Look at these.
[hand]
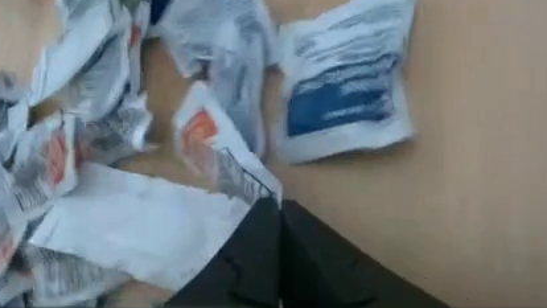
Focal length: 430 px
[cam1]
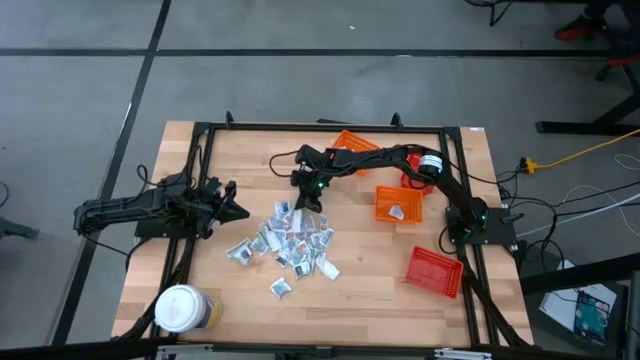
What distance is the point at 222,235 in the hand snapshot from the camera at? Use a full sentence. From the lens, the point at 222,235 in the hand snapshot is about 12.5 cm away.
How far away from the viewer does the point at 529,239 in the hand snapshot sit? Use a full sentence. The camera sees the point at 529,239 in the hand snapshot at a depth of 9.8 cm.
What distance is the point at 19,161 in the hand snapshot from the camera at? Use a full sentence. Looking through the camera, the point at 19,161 in the hand snapshot is about 18.0 cm away.
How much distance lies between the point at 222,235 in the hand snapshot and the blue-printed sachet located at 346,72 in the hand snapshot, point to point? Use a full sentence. Between the point at 222,235 in the hand snapshot and the blue-printed sachet located at 346,72 in the hand snapshot, the distance is 5.9 cm.
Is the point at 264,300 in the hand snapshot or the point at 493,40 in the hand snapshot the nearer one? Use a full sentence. Comparing the point at 264,300 in the hand snapshot with the point at 493,40 in the hand snapshot, the nearer to the camera is the point at 264,300 in the hand snapshot.
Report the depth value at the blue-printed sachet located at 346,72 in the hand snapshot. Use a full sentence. The estimated depth of the blue-printed sachet located at 346,72 in the hand snapshot from the camera is 12.4 cm.
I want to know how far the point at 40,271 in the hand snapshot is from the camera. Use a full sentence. Along the camera's viewing axis, the point at 40,271 in the hand snapshot is 15.1 cm out.
